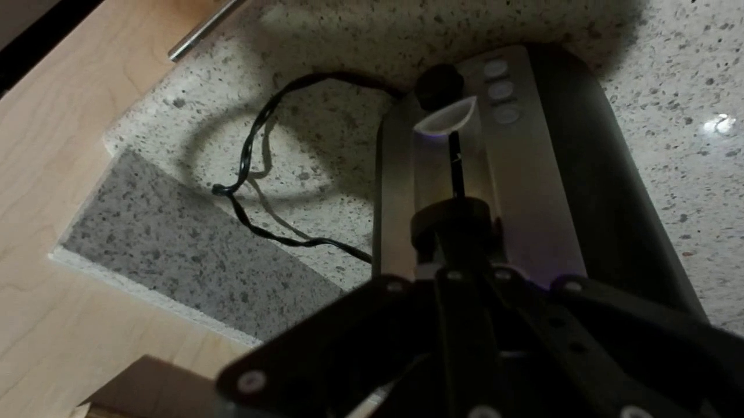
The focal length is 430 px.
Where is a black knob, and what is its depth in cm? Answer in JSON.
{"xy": [437, 90], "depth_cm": 24.5}
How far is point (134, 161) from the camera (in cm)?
35.2
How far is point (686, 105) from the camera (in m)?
0.30
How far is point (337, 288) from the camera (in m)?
0.51
